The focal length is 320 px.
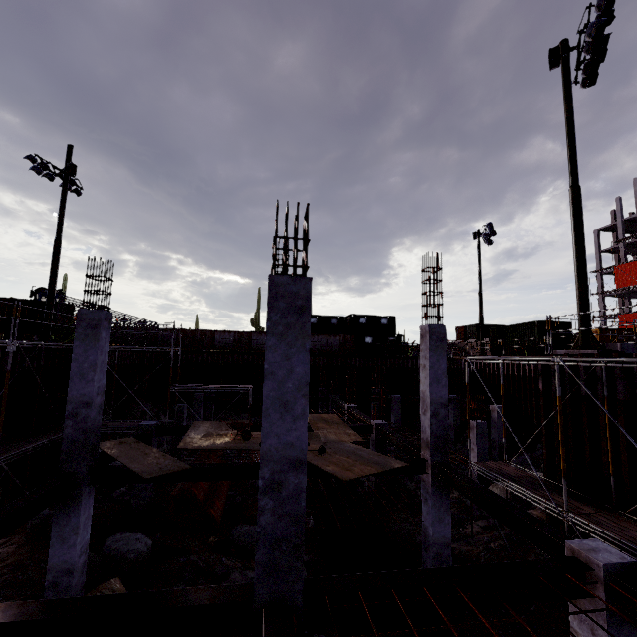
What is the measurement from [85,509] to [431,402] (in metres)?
9.85

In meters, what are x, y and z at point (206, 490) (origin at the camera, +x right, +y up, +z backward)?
(-4.92, -7.55, -14.01)

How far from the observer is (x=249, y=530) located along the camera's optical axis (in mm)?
12961

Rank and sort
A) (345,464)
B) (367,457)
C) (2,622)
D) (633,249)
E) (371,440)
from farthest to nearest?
1. (633,249)
2. (371,440)
3. (367,457)
4. (345,464)
5. (2,622)

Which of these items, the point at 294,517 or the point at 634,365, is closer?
the point at 294,517

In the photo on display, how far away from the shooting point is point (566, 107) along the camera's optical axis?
1137 centimetres

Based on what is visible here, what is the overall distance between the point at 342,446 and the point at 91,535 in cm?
958

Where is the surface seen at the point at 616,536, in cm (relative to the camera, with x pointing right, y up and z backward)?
(658, -482, -703)

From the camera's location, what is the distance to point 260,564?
12.9ft

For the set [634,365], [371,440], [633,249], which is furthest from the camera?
[633,249]

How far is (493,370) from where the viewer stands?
2489cm

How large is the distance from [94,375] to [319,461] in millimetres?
6571

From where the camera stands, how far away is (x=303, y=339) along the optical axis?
4.33 meters

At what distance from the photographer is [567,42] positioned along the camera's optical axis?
1161cm

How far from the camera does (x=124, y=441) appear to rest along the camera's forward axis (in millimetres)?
10812

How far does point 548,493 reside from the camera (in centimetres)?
868

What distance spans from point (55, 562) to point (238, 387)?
378 inches

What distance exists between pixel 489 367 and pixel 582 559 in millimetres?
22557

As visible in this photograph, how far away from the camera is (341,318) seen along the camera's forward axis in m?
42.7

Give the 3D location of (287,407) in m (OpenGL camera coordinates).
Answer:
(-0.41, -1.17, -4.19)

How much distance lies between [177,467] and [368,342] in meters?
30.9

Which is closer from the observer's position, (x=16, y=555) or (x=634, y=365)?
(x=634, y=365)
